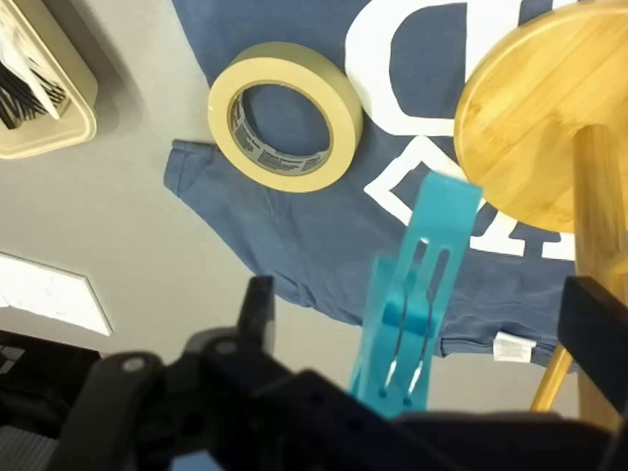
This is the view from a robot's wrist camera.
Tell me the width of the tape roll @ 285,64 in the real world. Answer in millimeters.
111 millimeters
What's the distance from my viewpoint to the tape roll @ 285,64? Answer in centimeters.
34.7 centimeters
